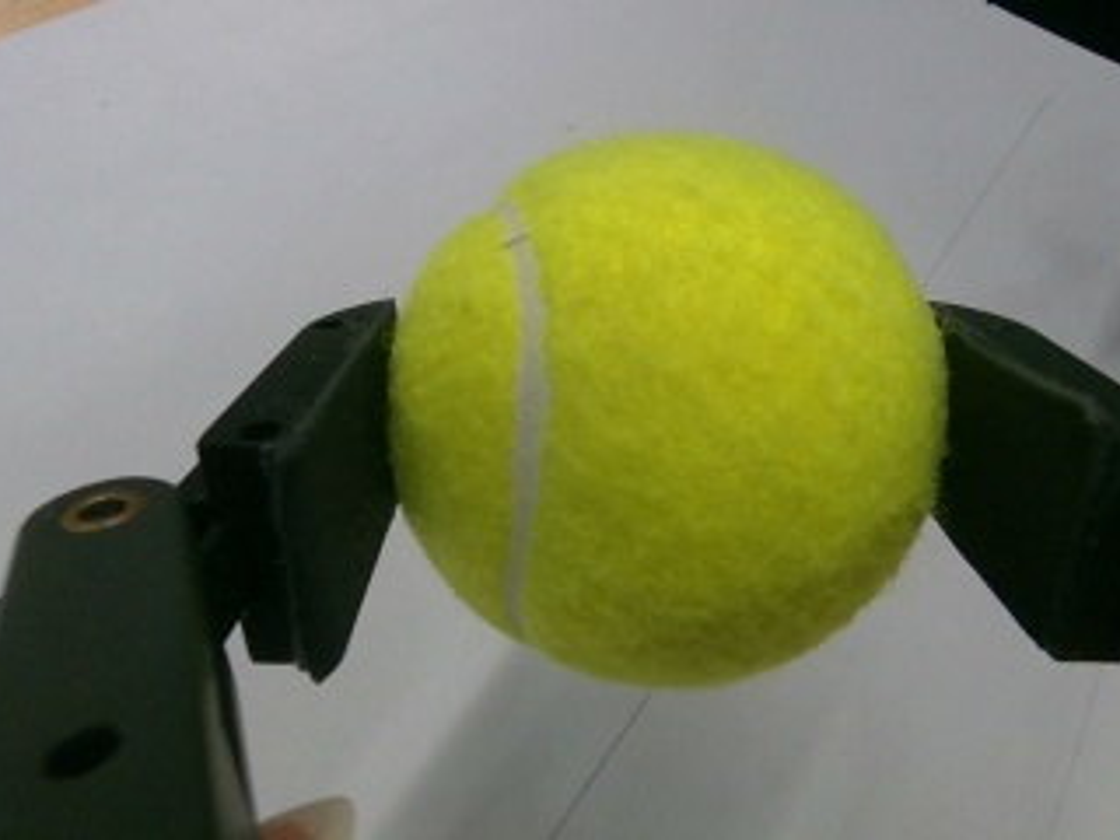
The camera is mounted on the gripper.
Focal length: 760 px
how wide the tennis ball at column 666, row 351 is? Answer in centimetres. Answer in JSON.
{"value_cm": 7}
